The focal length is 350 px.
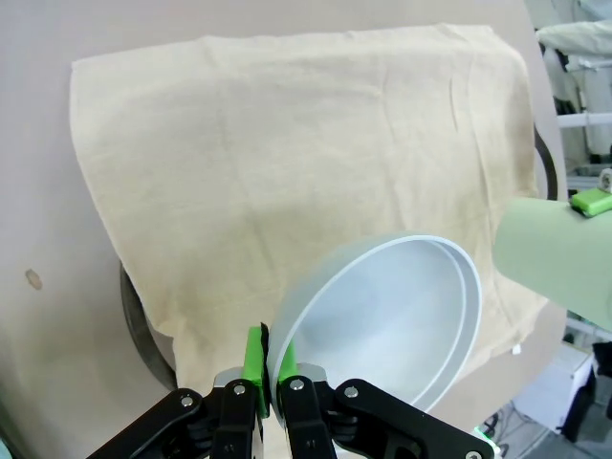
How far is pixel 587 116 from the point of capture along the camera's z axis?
1.152 m

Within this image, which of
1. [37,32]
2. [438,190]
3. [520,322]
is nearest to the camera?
[37,32]

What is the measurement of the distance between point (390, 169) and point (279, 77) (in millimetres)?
111

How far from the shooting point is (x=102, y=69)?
19.3 centimetres

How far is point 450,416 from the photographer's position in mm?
350

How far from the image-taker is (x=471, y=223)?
0.985 feet

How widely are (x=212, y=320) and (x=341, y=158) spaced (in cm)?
14.9

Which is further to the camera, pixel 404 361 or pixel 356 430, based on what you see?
pixel 404 361

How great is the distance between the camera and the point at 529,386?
165.9 centimetres

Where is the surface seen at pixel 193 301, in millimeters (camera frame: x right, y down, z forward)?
(-71, 44, 223)

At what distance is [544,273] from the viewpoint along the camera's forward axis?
0.608 ft

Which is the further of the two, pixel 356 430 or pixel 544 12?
pixel 544 12

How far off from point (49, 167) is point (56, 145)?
1.6 centimetres

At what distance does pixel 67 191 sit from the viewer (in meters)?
0.197

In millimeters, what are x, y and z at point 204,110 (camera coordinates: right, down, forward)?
(-61, -82, 209)

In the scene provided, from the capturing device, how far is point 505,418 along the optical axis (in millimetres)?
1897

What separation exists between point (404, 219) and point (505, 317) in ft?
0.588

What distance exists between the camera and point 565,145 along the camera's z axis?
1671 millimetres

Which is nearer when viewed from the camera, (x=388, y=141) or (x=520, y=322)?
(x=388, y=141)

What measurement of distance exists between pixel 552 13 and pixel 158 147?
9.171 ft

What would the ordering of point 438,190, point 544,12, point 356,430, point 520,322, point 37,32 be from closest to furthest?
point 356,430 < point 37,32 < point 438,190 < point 520,322 < point 544,12

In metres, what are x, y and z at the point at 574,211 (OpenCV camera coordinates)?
(0.177, -0.016, 0.173)

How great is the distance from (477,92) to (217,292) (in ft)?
0.966
